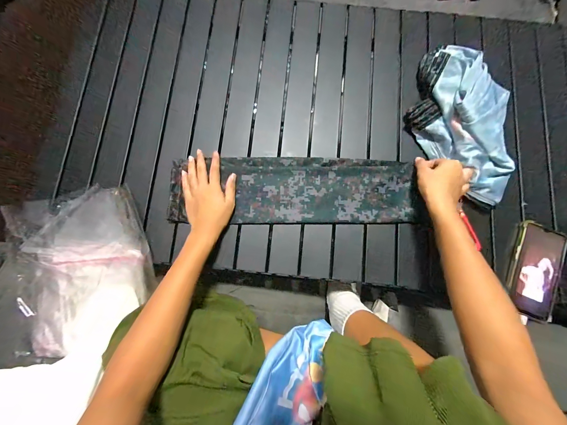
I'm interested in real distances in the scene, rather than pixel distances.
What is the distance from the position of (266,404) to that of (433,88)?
2.036 feet

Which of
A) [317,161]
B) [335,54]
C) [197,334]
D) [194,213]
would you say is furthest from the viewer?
[335,54]

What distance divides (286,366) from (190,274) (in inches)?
8.97

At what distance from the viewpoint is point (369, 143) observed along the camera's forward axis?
482 millimetres

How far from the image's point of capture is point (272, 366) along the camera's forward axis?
39.1cm

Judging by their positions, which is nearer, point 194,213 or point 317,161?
point 194,213

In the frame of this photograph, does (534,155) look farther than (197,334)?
Yes

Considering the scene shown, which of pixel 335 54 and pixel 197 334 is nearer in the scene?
pixel 197 334

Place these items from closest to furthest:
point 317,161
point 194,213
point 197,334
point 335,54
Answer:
1. point 197,334
2. point 194,213
3. point 317,161
4. point 335,54

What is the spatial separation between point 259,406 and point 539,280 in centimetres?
52.2

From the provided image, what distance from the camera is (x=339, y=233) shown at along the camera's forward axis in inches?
17.65

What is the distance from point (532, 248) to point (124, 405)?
0.655 m

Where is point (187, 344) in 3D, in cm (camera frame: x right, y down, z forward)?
(-14.1, 19.4, 35.2)

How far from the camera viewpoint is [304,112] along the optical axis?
485 millimetres

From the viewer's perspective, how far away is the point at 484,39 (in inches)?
20.93

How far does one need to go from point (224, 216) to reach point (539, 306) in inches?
22.52

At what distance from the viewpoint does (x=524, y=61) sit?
504 millimetres

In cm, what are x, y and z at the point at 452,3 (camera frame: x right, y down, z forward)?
(76.8, -94.8, 108.2)

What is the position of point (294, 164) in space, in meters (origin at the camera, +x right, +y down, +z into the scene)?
(0.021, -0.093, 0.461)

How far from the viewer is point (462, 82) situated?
0.438m

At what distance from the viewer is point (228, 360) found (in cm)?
36.8

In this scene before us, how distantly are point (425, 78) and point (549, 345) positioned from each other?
2.041 feet

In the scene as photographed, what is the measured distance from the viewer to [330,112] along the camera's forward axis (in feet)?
1.594
